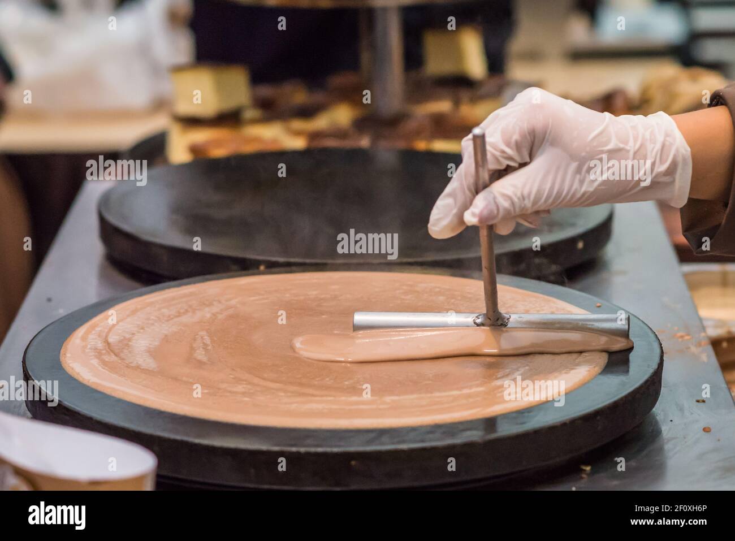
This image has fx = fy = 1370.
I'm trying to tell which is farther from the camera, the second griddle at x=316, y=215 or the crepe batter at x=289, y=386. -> The second griddle, it's more distant.
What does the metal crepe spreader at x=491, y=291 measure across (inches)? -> Around 6.8 in, I'd say.
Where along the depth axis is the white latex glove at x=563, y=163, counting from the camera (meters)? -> Maybe 0.880 m.
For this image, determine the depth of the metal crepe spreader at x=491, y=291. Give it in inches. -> Close to 34.1 in.
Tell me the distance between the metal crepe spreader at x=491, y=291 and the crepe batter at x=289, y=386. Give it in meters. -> 0.143 m or so.
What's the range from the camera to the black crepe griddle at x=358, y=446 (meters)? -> 0.742 m, roughly.
